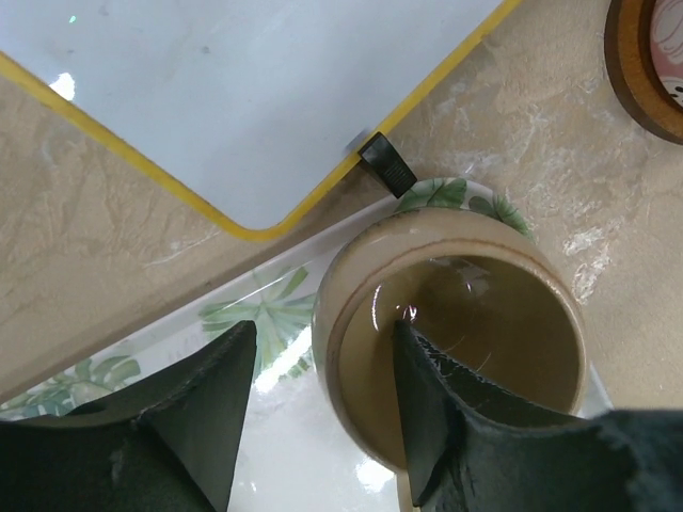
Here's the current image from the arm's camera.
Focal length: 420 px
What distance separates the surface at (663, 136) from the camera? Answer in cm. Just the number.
20.3
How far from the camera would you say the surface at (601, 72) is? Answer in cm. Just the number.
20.1
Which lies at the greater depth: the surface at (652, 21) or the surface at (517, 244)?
surface at (652, 21)
